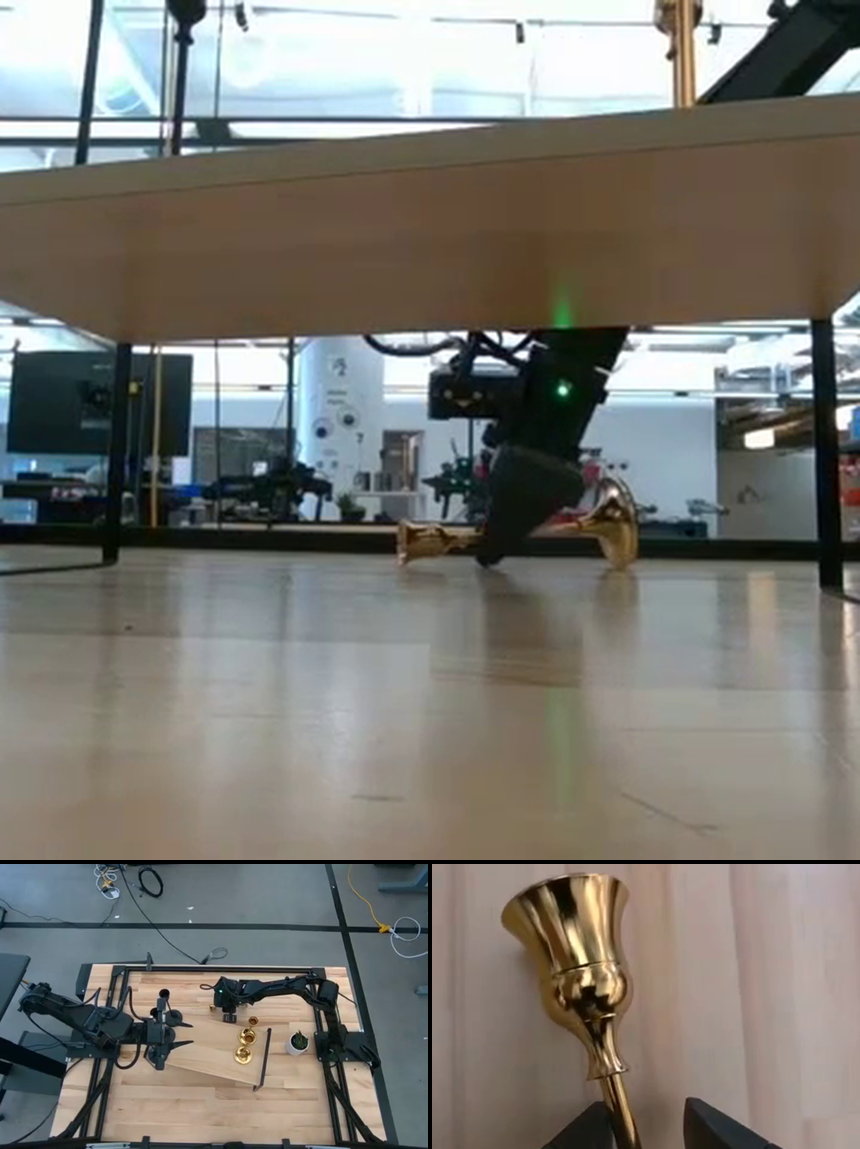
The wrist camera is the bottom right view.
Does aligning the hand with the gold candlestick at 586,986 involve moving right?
nope
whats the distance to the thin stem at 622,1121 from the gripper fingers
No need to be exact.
0.02 meters
